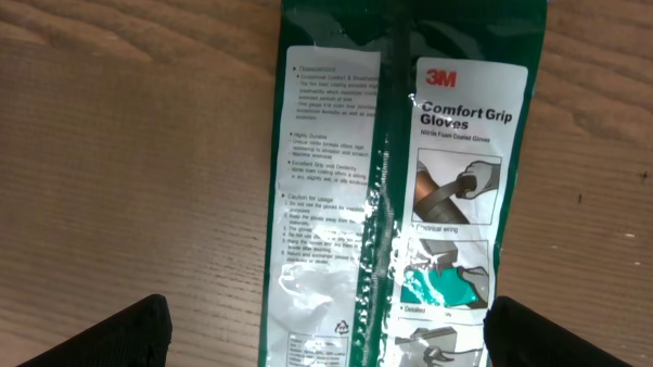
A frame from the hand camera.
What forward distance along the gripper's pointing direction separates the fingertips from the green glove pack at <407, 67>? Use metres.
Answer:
0.119
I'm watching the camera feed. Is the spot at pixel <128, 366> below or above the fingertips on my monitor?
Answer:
below
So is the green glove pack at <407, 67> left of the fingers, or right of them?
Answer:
right
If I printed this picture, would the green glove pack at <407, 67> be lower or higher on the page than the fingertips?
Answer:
higher
